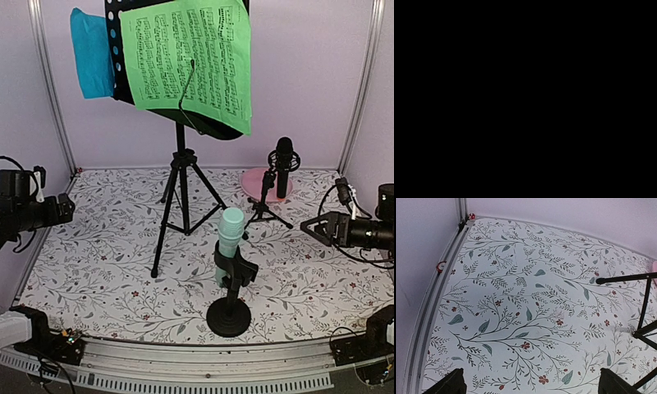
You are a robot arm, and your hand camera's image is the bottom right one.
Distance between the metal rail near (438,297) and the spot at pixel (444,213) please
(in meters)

about 0.25m

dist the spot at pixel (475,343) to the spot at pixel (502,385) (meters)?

about 0.10m

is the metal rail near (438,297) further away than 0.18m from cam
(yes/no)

yes

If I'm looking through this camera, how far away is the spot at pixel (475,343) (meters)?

about 0.29m

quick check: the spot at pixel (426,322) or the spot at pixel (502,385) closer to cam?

the spot at pixel (502,385)

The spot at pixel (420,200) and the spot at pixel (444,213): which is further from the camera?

the spot at pixel (444,213)

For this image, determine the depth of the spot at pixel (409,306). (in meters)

about 0.29m

